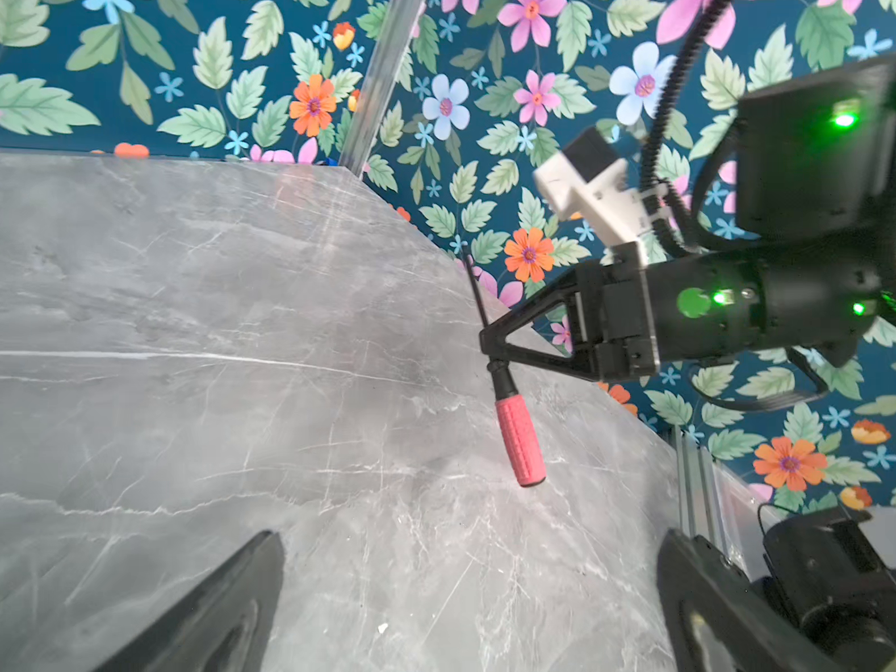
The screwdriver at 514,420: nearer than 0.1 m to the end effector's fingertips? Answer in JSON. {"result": false}
